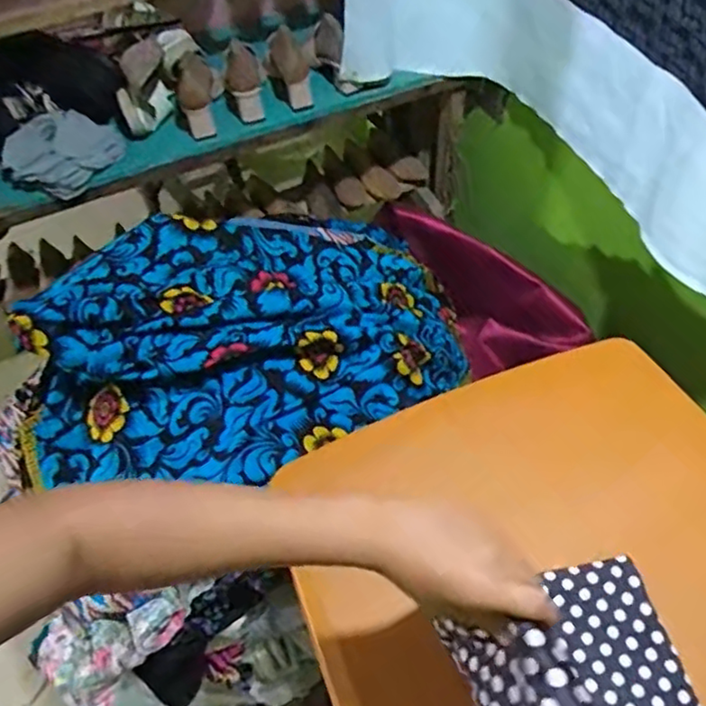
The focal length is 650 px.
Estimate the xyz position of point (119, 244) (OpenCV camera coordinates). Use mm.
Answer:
(-331, -154, 928)

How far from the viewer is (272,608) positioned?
77.3 centimetres

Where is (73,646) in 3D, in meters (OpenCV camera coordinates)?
(-0.347, 0.364, 0.811)

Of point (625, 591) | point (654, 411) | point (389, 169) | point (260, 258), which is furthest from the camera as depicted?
point (389, 169)

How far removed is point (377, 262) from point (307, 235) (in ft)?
0.382

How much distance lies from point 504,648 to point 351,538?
0.137 metres

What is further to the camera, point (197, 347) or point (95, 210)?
point (95, 210)

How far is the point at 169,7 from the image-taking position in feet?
4.259

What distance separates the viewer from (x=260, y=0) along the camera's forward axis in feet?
5.289

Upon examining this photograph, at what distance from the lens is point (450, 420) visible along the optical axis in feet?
2.411

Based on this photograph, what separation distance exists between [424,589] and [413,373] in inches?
20.55

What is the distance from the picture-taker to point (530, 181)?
5.071ft

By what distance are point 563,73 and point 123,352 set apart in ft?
2.985

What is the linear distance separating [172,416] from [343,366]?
23.3cm

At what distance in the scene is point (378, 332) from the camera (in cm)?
89.6

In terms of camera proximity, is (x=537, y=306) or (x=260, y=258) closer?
(x=260, y=258)

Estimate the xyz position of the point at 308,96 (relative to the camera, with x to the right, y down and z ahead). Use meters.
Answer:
(-0.087, -0.506, 1.285)

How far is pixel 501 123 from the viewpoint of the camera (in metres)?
1.526

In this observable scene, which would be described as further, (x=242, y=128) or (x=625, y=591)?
(x=242, y=128)

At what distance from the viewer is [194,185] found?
2.197 m

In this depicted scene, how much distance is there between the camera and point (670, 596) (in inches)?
28.16

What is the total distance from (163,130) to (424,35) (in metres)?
0.567

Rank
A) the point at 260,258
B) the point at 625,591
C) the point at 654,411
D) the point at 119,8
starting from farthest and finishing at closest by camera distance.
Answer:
1. the point at 119,8
2. the point at 260,258
3. the point at 654,411
4. the point at 625,591
